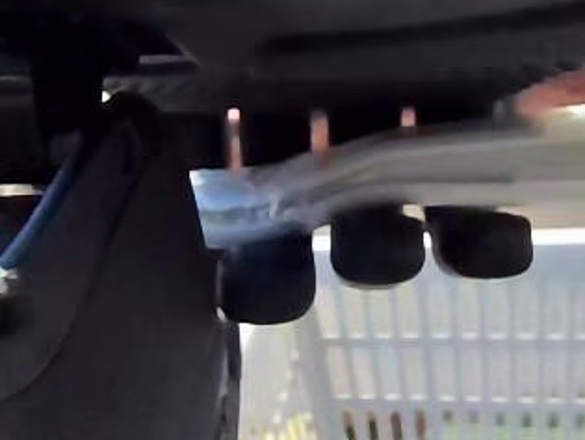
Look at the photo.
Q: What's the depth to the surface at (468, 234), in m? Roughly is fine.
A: 0.11 meters
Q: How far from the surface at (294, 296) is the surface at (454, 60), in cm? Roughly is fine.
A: 5 centimeters
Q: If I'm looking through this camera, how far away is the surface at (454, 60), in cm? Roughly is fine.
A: 6 centimeters
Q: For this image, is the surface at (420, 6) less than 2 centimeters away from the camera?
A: no
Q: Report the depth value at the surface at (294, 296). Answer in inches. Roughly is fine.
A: 4 inches
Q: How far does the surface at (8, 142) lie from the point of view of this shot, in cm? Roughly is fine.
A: 6 centimeters
